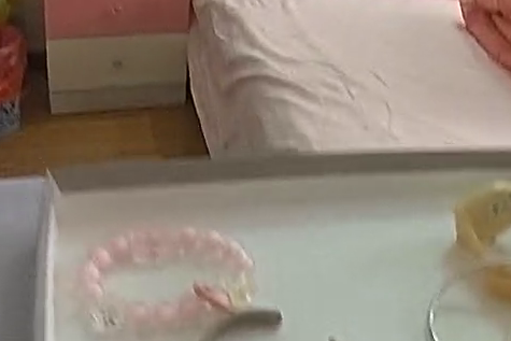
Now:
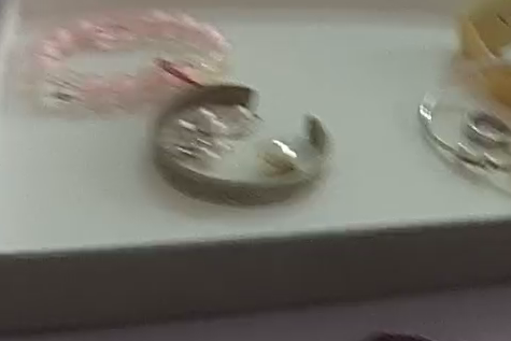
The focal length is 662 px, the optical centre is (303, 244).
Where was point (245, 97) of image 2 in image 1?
[272, 320]
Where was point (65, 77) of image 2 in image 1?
[111, 304]
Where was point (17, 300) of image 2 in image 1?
out of view
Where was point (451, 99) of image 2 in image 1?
[450, 297]
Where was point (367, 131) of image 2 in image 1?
out of view
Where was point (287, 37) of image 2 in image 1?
[303, 242]
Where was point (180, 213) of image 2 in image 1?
out of view
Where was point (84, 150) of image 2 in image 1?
out of view
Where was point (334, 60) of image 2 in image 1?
[346, 267]
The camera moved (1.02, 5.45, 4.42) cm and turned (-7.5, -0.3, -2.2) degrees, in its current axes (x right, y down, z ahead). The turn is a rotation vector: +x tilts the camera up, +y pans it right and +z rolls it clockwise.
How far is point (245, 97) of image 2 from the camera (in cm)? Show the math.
Same point in image 1: (272, 320)
Lens distortion: small
Corrected for the turn = (272, 320) rotated by (7.5, 0.3, 2.2) degrees = (274, 232)
Shift in y = 232 - 97 = 135 px
Pixels from centre = 232 - 244 = -12 px
Depth = (focal length * move down - pixels from centre * move ahead) / shift = (662 * 5.45 - (-12) * 4.42) / 135 = (3607.9 - (-53.04)) / 135 = 3660.94 / 135 = 27.1 cm
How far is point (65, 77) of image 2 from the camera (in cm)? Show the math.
Same point in image 1: (111, 304)
Lens distortion: too large to triangulate
Estimated depth ~ 26.0 cm
